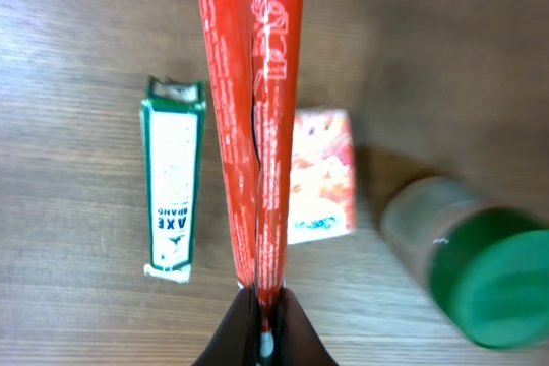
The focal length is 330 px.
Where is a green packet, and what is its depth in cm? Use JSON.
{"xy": [172, 112], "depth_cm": 16.4}
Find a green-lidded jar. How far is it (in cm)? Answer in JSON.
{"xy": [501, 267], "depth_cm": 14.7}
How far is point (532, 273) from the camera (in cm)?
15.0
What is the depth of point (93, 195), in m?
0.204
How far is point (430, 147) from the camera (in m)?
0.214
